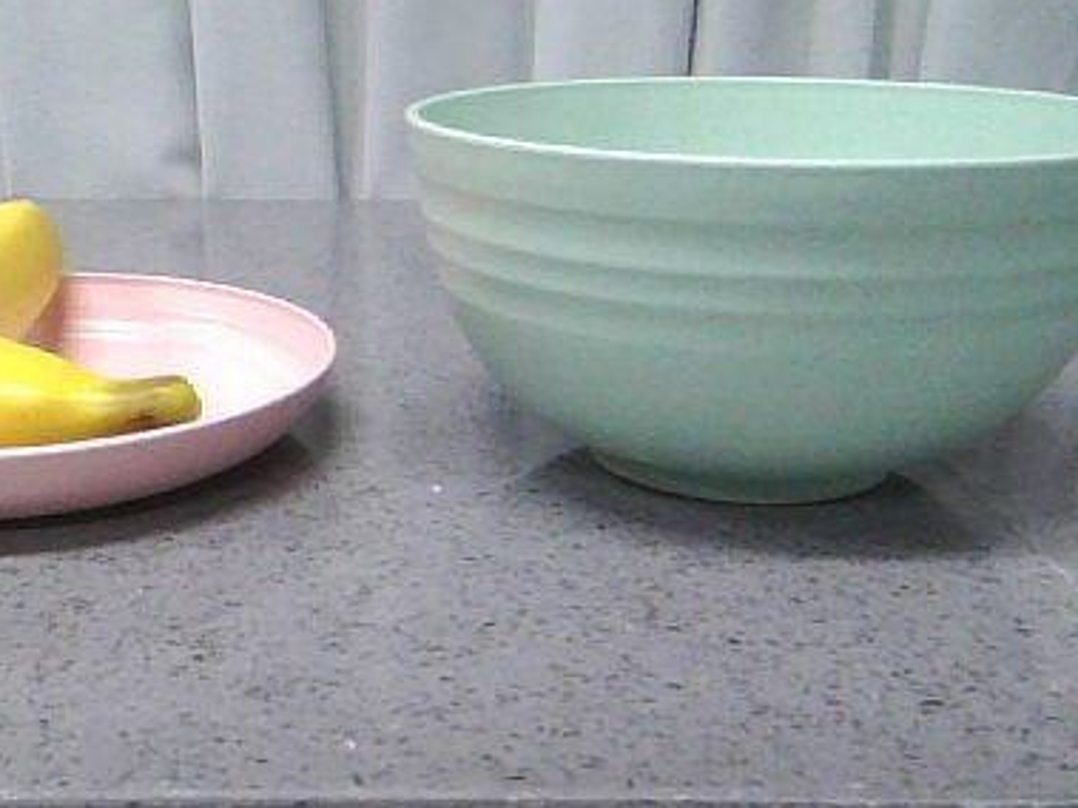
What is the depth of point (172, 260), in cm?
84.9
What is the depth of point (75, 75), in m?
0.808
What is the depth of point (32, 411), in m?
0.346
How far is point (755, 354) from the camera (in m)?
0.314
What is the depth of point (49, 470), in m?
0.337
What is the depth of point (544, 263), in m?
0.328
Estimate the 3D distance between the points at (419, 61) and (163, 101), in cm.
15.1
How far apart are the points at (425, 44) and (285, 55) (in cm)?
8.0
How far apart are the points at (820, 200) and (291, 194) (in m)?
0.582
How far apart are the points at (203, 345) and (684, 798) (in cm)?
29.6
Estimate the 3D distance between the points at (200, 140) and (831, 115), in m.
0.458
